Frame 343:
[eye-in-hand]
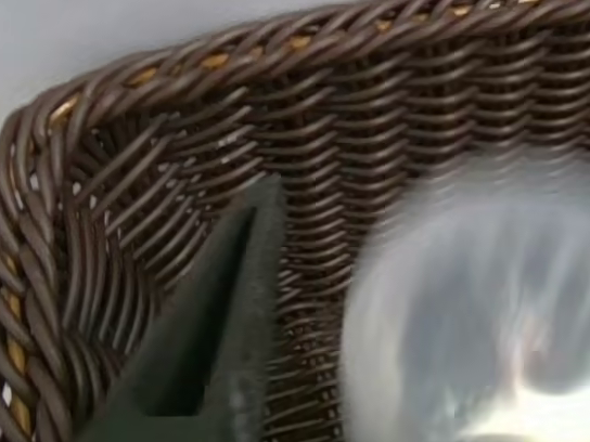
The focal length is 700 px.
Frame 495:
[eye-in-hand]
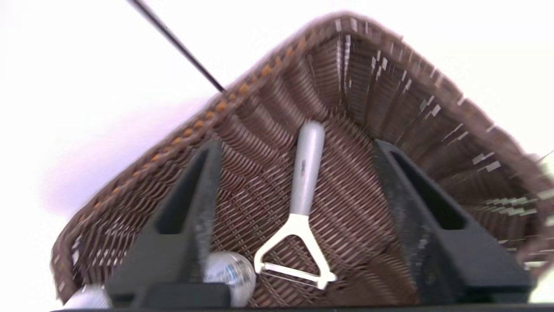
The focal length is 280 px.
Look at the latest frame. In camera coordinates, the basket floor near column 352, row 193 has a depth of 26.5 centimetres.
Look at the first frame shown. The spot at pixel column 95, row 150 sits 17.4 centimetres from the camera.
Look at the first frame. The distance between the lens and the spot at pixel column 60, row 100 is 16.6 centimetres.
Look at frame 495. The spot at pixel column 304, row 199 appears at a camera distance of 26.7 centimetres.
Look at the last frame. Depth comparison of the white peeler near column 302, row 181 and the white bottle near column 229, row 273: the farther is the white peeler.
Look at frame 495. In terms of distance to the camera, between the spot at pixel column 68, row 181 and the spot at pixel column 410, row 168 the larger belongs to the spot at pixel column 68, row 181.
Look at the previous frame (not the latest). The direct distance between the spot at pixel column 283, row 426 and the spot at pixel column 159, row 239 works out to 7.4 centimetres.
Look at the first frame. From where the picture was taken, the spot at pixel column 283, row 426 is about 22.3 centimetres away.
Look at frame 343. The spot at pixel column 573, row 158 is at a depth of 22.7 centimetres.
